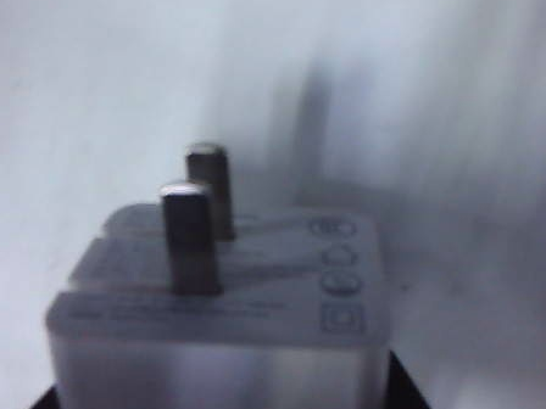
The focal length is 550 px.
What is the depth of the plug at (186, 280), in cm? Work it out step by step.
True size ≈ 4.3 cm
Edge pixels: (68, 280), (383, 280)
Size in the image = 383 − 68 = 315 px
Depth = focal length × true size / size in the image = 550 × 4.3 / 315 = 7.5 cm
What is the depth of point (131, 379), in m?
0.07
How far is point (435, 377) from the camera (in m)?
0.11
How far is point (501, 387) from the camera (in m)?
0.10
